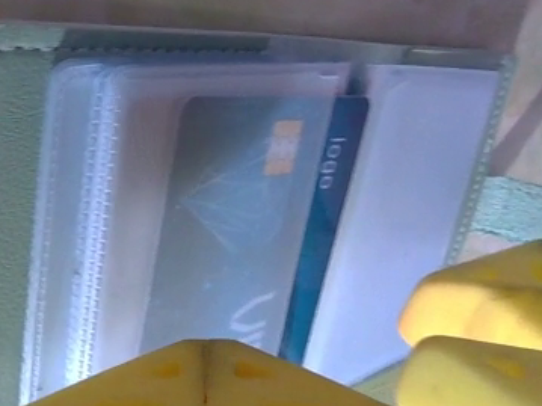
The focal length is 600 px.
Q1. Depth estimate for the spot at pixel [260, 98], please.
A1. approx. 10.3cm

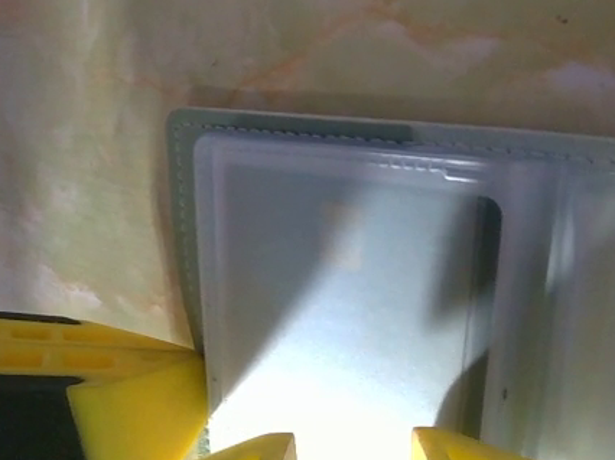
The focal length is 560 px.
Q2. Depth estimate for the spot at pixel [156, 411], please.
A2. approx. 11.8cm

